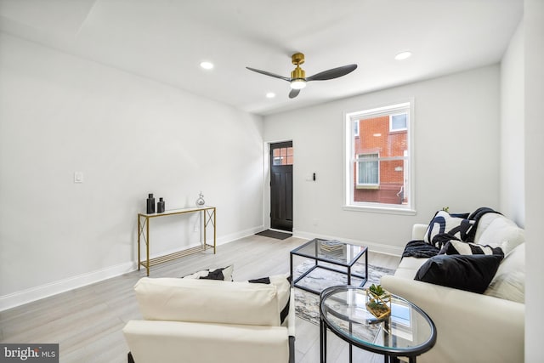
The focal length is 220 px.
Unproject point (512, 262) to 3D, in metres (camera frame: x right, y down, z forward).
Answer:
(1.50, 0.51, 1.38)

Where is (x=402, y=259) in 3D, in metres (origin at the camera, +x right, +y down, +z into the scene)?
(1.35, 0.81, 2.28)

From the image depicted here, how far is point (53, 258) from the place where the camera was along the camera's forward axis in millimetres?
2412

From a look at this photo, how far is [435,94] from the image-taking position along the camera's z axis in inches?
125

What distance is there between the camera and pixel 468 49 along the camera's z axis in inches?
97.4

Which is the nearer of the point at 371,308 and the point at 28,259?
the point at 371,308

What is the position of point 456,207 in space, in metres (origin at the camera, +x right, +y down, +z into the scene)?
(2.58, 0.37, 3.09)

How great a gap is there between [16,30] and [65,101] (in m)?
0.67

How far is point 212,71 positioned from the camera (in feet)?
9.78

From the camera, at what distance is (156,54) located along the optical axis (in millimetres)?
2559

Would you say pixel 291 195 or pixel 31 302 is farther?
pixel 291 195

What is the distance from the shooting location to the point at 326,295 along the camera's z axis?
1387 millimetres

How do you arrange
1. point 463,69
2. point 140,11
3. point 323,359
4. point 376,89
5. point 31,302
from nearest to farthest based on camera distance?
1. point 323,359
2. point 140,11
3. point 31,302
4. point 463,69
5. point 376,89

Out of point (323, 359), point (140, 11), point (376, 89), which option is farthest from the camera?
point (376, 89)

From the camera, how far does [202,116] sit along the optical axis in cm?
390

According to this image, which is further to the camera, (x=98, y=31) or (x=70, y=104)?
(x=70, y=104)

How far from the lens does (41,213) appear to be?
234cm

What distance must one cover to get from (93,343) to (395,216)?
3.92 m

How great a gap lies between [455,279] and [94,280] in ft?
11.8

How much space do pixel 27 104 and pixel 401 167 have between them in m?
4.89

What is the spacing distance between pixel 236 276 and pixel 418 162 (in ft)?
10.3

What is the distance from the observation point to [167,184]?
11.3 ft

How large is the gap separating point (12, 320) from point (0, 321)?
0.26 ft
